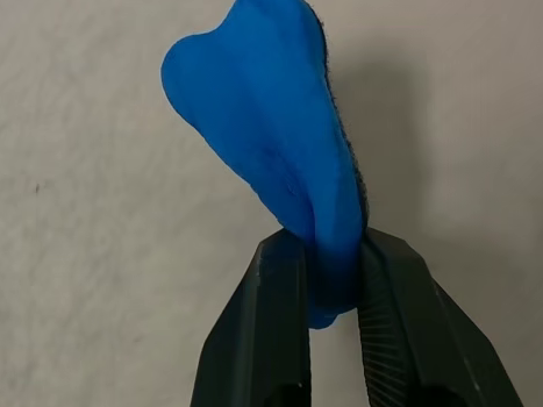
Prompt: Tell me the distance between the spot at (294, 226) and the eraser at pixel (276, 134). Answer in inches.
Response: 0.8 inches.

Prompt: Tell me the distance between the spot at (526, 272) and the spot at (337, 156). Answer in inches.
Response: 2.1 inches.

Prompt: Tell me the distance between the spot at (19, 277) and the spot at (104, 131). Answer in inches.
Response: 2.0 inches.

Prompt: Tell me the distance between the spot at (384, 321) and the spot at (1, 195). Answer in inches.
Response: 5.0 inches.

Prompt: Estimate the distance between the camera and the spot at (19, 277). Answer in inches.
Response: 5.2 inches.

Prompt: From where the camera sits, does the spot at (104, 131) lie nearer than the eraser at pixel (276, 134)?
Response: No.

